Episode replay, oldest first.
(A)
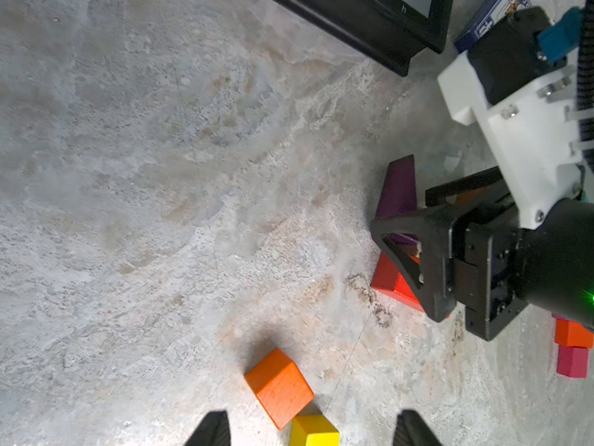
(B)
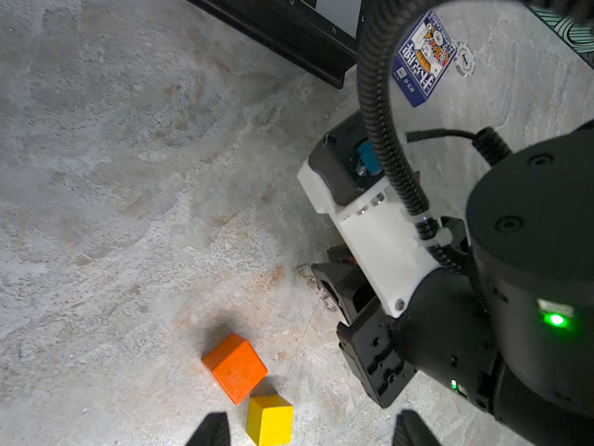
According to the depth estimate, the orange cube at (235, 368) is 22.0 cm from the camera.
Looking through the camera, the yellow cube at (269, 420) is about 23.2 cm away.
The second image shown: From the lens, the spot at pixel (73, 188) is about 21.3 cm away.
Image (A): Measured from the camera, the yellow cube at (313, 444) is 21.2 cm away.
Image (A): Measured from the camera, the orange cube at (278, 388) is 20.0 cm away.
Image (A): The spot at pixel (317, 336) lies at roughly 24.3 cm from the camera.
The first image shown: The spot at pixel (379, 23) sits 24.0 cm from the camera.
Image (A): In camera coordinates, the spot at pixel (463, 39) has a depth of 29.7 cm.
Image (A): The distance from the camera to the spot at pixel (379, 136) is 27.0 cm.
